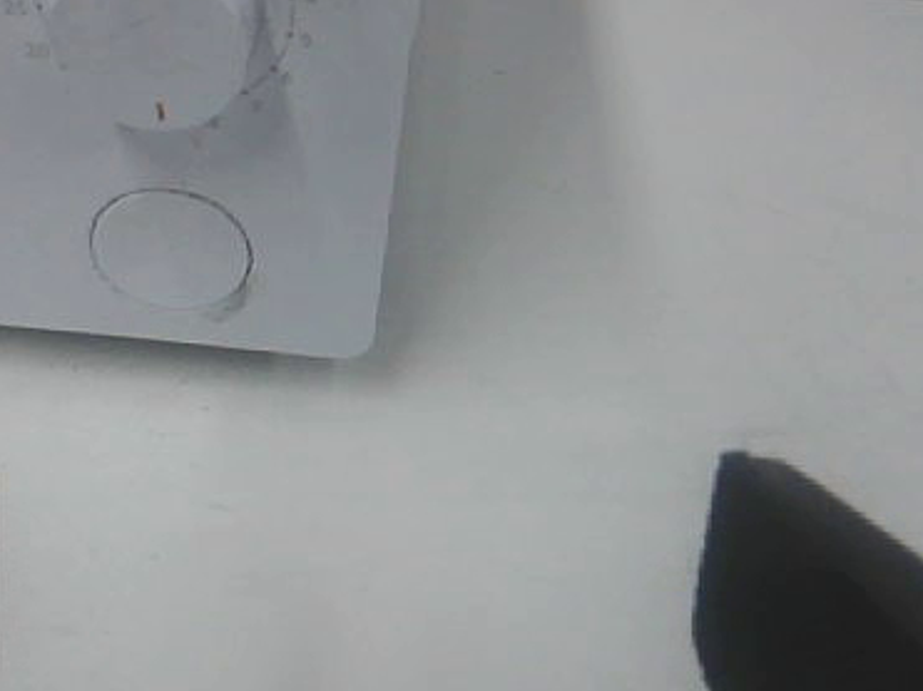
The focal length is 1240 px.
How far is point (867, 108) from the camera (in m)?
0.433
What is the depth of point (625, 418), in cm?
30.8
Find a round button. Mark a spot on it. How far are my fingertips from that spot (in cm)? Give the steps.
Where the fingertips would meet: at (351, 549), depth ≈ 12.0 cm
Round button: at (172, 244), depth ≈ 27.0 cm
Forward = object depth - fingertip depth = 27.0 - 12.0 = 15.0 cm
Right of the fingertips ≈ -3.9 cm
Down from the fingertips ≈ -2.7 cm
Straight-line distance = √(forward² + right² + down²) = √(15.0² + (-3.9)² + (-2.7)²) = 15.7 cm
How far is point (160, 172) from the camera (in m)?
0.258
